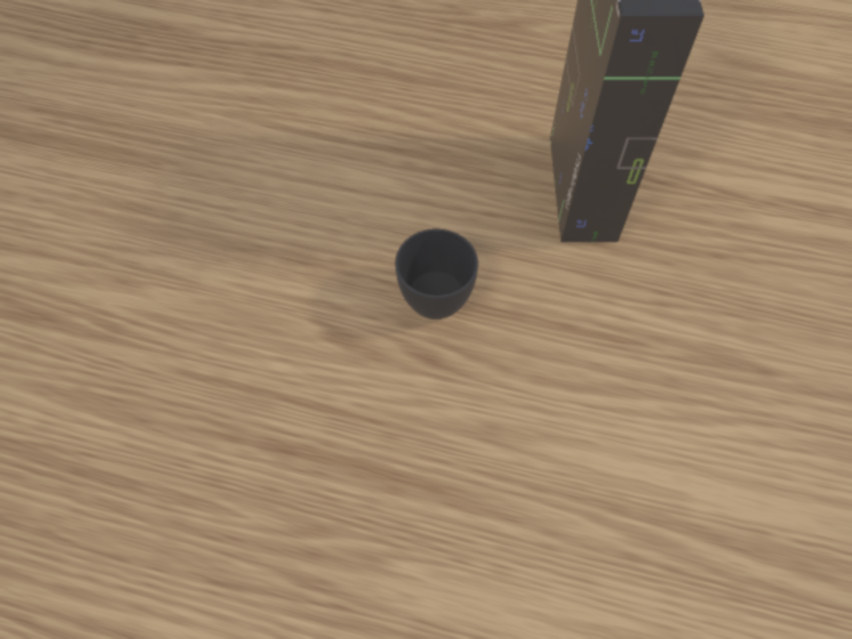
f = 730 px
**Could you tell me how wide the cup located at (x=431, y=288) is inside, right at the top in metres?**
Approximately 0.05 m

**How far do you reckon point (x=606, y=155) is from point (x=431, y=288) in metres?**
Approximately 0.13 m

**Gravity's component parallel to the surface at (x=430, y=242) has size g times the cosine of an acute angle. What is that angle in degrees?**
Approximately 5 deg

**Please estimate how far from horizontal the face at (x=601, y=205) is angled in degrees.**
Approximately 90 deg

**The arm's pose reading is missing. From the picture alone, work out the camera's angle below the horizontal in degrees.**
Approximately 60 deg

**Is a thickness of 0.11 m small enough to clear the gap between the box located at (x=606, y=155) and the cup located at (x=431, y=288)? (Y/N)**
N

